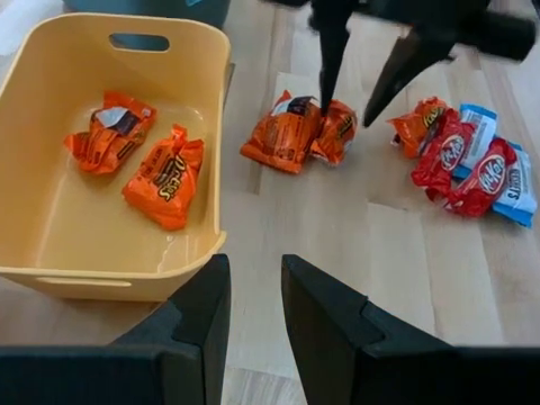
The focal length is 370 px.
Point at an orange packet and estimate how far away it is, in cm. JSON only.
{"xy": [159, 191], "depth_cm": 25.6}
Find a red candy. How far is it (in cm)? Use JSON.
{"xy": [471, 198], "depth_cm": 27.9}
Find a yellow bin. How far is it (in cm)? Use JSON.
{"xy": [38, 225], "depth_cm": 25.6}
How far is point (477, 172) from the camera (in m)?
0.283
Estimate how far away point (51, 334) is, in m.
0.226
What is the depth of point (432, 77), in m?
0.384
